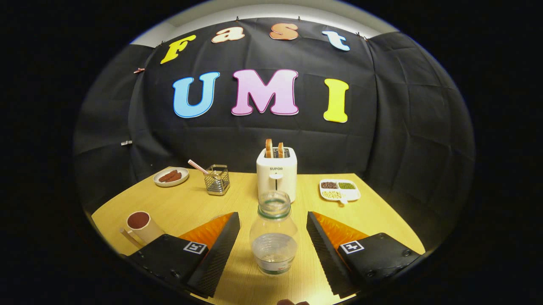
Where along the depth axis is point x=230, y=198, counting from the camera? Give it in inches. 17.2 inches
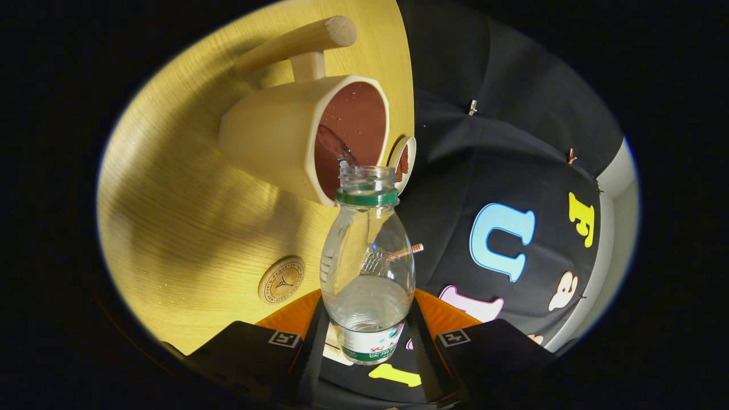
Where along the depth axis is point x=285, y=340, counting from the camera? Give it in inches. 2.4 inches
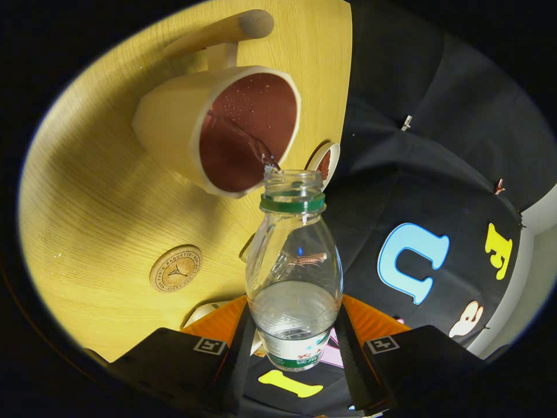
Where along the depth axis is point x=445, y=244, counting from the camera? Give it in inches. 21.1 inches
